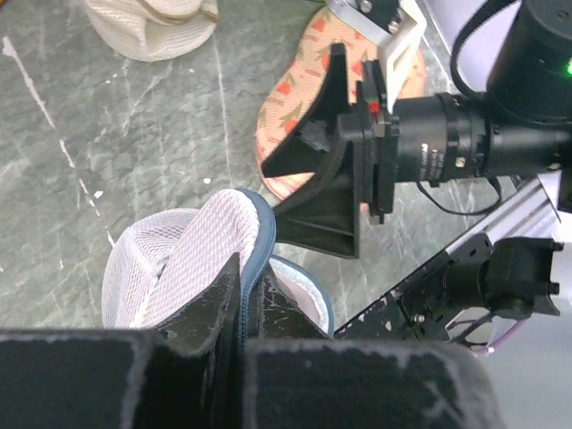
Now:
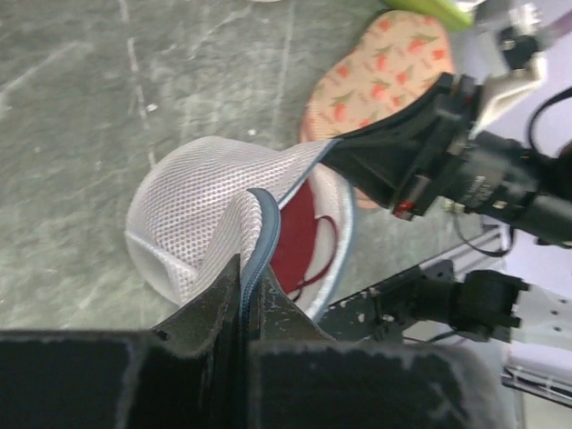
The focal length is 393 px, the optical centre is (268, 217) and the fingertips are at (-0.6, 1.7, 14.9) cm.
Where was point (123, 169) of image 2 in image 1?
[86, 259]
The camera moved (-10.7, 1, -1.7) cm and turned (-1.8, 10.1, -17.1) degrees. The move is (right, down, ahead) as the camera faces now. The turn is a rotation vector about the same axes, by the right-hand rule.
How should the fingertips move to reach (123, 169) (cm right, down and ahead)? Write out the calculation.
Same point in image 1: (86, 259)
Lens distortion: small
Without the rotation = (86, 259) rotated by (1.8, -10.1, 17.1) degrees = (-9, 178)
Parallax in x = -9 − 123 = -132 px
Pixels from centre = -9 − 268 = -277 px
Depth = (focal length × move right − pixels from centre × move ahead) / parallax = (393 × (-10.7) − (-277) × (-1.7)) / (-132) = (-4205.1 − 470.9) / (-132) = -4676 / (-132) = 35.4 cm
Right of the camera = (x − centre x) × depth / focal length = (123 − 268) × 35.4 / 393 = -13.1 cm
Down from the camera = (y − centre y) × depth / focal length = (169 − 217) × 35.4 / 393 = -4.3 cm
Offset = (right, down, depth) − fingertips = (-13.1, -4.3, 35.4) − (-0.6, 1.7, 14.9) = (-12.5, -6.0, 20.5) cm
Between the fingers? no
